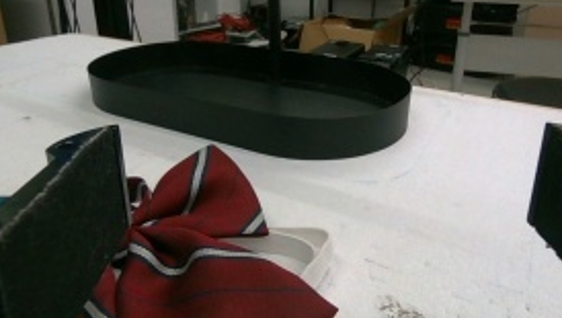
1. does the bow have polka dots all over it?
No, it has stripes
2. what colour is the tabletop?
White
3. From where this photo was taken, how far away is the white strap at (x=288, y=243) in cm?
20.7
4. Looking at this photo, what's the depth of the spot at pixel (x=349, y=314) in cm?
17.7
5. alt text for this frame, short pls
Striped red bow near a black oval tray
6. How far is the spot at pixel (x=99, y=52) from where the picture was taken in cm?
56.8
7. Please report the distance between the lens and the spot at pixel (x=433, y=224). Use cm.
23.1
